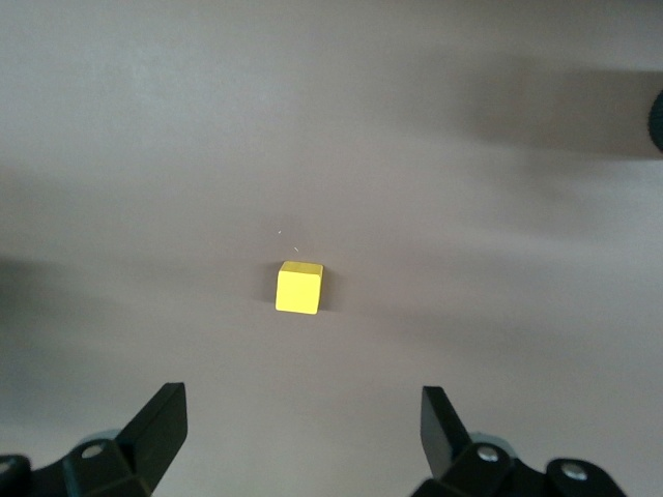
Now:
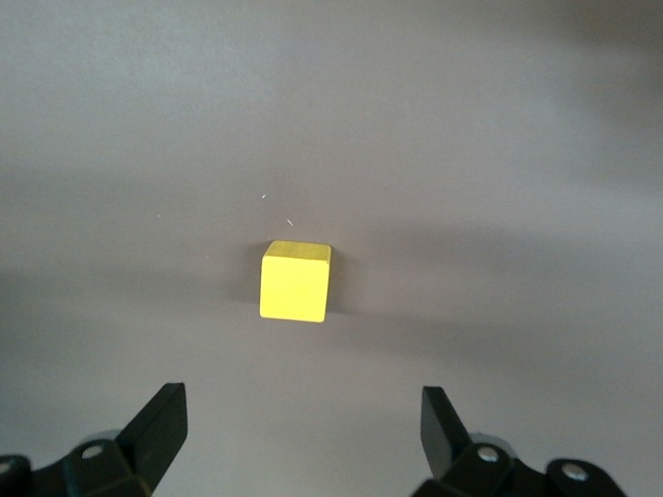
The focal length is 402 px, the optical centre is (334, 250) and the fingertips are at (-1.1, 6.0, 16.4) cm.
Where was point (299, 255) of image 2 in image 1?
[303, 271]
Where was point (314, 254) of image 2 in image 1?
[312, 270]
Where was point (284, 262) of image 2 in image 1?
[293, 275]
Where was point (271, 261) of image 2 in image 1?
[285, 274]
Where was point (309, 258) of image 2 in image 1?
[310, 273]
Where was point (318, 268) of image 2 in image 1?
[315, 280]
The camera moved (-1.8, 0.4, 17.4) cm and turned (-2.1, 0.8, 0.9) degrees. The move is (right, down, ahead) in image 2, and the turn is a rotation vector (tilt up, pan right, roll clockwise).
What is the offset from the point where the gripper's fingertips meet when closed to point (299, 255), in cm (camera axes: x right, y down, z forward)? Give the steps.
Match in image 1: (303, 271)
Lens distortion: small
With the camera's turn undone = (303, 271) rotated by (2.1, -0.8, -0.9) degrees = (298, 257)
Parallax in y = 257 - 255 = 2 px, too small to triangulate
Estimated depth: about 30.4 cm
Right of the camera = (x - centre x) * depth / focal length = (299 - 334) * 30.4 / 402 = -2.6 cm
Down from the camera = (y - centre y) * depth / focal length = (255 - 250) * 30.4 / 402 = 0.4 cm
Offset = (right, down, depth) - fingertips = (-2.6, 0.4, 30.4) - (-1.1, 6.0, 16.4) = (-1.5, -5.6, 14.0) cm
Between the fingers? no
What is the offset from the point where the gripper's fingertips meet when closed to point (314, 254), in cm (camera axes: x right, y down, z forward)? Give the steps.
Match in image 1: (312, 270)
Lens distortion: small
With the camera's turn undone = (312, 270) rotated by (2.1, -0.8, -0.9) degrees = (307, 256)
Parallax in x = 307 - 314 = -7 px, too small to triangulate
Estimated depth: about 31.1 cm
Right of the camera = (x - centre x) * depth / focal length = (314 - 334) * 31.1 / 402 = -1.5 cm
Down from the camera = (y - centre y) * depth / focal length = (254 - 250) * 31.1 / 402 = 0.3 cm
Offset = (right, down, depth) - fingertips = (-1.5, 0.3, 31.1) - (-1.1, 6.0, 16.4) = (-0.4, -5.7, 14.7) cm
Between the fingers? no
